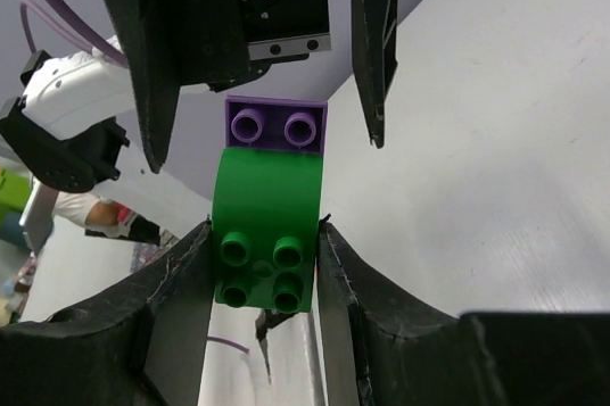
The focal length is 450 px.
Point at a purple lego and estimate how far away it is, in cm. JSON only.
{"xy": [264, 124], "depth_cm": 13.7}
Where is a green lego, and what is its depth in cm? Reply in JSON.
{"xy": [266, 199], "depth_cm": 13.1}
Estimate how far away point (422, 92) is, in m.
0.613
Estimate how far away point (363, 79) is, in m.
0.192
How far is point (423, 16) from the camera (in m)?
0.677
